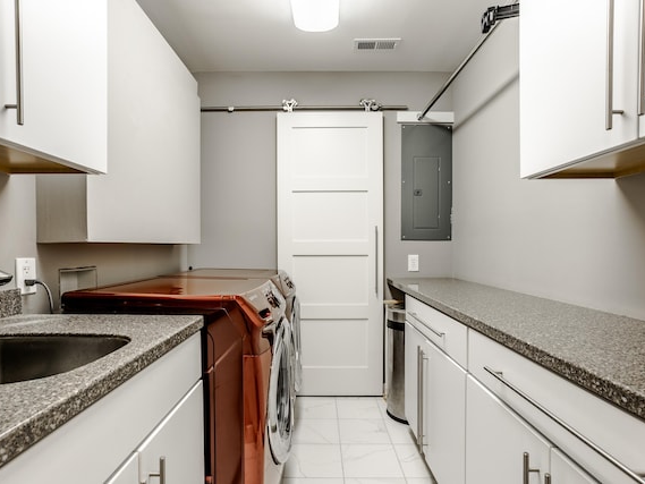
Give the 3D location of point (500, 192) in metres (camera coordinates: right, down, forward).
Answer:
(1.01, -0.28, 2.35)

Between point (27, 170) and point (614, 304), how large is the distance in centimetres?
204

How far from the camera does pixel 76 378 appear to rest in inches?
29.2

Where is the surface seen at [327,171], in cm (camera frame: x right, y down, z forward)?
(3, -53, 309)

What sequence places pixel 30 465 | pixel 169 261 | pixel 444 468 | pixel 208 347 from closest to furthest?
pixel 30 465
pixel 208 347
pixel 444 468
pixel 169 261

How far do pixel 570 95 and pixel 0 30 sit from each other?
1.37m

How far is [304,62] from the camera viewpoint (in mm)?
2994

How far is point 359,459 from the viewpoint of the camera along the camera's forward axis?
7.20ft

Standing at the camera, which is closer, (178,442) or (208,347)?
(178,442)

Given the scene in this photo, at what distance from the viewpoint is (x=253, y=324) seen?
1.43 metres

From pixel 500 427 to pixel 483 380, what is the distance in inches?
7.0

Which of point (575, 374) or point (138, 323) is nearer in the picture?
point (575, 374)

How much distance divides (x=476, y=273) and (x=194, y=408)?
2021 mm

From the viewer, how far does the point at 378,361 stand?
3.11 m

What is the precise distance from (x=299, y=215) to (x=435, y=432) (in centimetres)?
176

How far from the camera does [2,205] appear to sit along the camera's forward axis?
4.38 ft

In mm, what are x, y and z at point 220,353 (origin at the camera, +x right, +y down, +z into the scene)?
(-357, 388, 1430)

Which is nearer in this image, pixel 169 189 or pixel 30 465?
pixel 30 465

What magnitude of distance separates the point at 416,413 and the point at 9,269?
6.43 feet

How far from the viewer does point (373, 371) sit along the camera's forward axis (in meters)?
3.10

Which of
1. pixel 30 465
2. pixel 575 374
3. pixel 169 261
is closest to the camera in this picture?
pixel 30 465

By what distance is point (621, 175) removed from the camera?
142 centimetres

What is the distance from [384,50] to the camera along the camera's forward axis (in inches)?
111
